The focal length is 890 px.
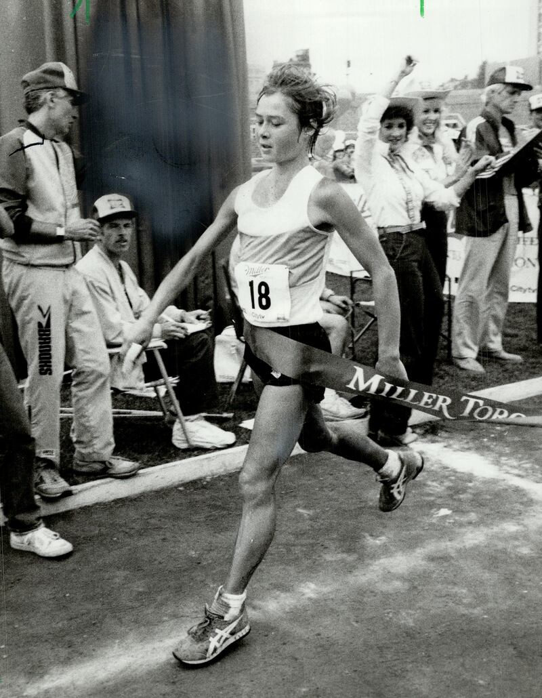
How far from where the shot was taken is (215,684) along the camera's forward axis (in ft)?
9.61

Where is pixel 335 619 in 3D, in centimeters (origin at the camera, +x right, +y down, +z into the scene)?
(24, 102, 333)

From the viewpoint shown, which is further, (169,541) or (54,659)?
(169,541)

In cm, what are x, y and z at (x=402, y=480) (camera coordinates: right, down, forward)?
(58, 58, 389)

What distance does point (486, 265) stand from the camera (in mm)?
7121

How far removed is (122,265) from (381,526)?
223 centimetres

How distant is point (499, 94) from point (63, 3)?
11.4 ft

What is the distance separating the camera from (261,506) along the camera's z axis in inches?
122

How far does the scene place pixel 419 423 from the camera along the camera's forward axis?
5.98 metres

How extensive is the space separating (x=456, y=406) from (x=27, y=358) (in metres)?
2.20

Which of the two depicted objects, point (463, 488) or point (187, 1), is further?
point (187, 1)

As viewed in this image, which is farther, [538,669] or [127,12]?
[127,12]

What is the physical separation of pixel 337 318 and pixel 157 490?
153 centimetres

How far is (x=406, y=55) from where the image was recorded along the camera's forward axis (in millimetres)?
4648

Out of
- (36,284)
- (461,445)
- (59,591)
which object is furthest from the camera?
(461,445)

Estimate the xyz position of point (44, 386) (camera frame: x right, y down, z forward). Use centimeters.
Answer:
(-114, 19, 444)

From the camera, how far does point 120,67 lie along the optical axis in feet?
18.2

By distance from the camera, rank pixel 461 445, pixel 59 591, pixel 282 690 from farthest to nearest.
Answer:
pixel 461 445 → pixel 59 591 → pixel 282 690

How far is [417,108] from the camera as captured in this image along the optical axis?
6148 millimetres

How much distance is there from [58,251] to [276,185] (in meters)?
1.62

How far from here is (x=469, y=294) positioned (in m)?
7.14

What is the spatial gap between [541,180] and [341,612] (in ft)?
16.8

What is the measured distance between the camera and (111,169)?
5477 mm
